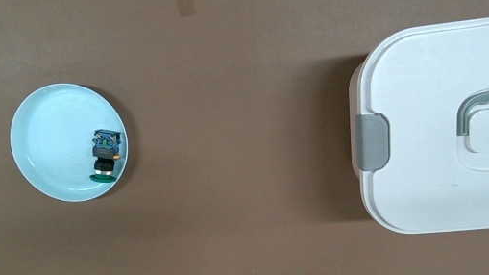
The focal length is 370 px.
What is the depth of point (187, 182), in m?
0.598
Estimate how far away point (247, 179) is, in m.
0.593
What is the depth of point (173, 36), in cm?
54.9
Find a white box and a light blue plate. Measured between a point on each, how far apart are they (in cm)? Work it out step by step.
White box: pixel (451, 121), depth ≈ 40.9 cm
Light blue plate: pixel (47, 145), depth ≈ 59.3 cm
Offset across the image ≈ 53.3 cm
Depth offset = 59.3 - 40.9 = 18.4 cm
Total distance = sqrt(offset across the image^2 + depth offset^2) = sqrt(53.3^2 + 18.4^2) = 56.4 cm
